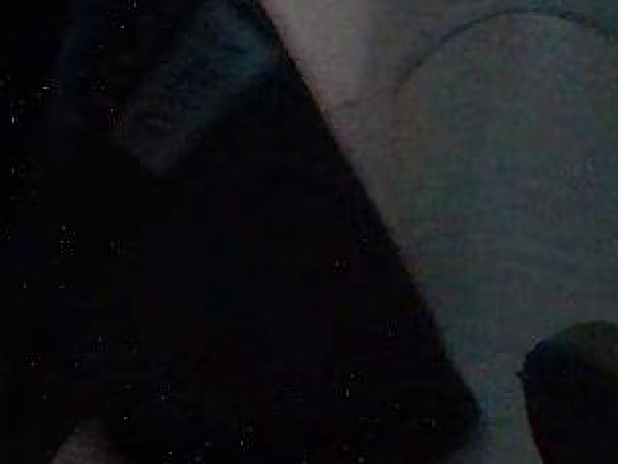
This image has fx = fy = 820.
**Say the depth of the surface at <568, 136>.**
I'd estimate 0.542 m.

**Camera-wise, the surface at <493, 3> or the surface at <544, 375>, which is closer?**
It looks like the surface at <544, 375> is nearer.

**Out of the surface at <537, 185> and the surface at <580, 357>, which is closer in?**
The surface at <580, 357>, by the look of it.

**Q: distance between the surface at <493, 3> and the surface at <537, 185>?**
Estimated: 0.174 m.

**Quick check: how far is the surface at <544, 375> from the surface at <505, 92>?**
0.501 m or so.

**camera to the surface at <505, 92> distance pls**
Somewhere near 0.577 m.

**From this vantage point, how far off is the surface at <598, 422>?**
About 0.087 m.

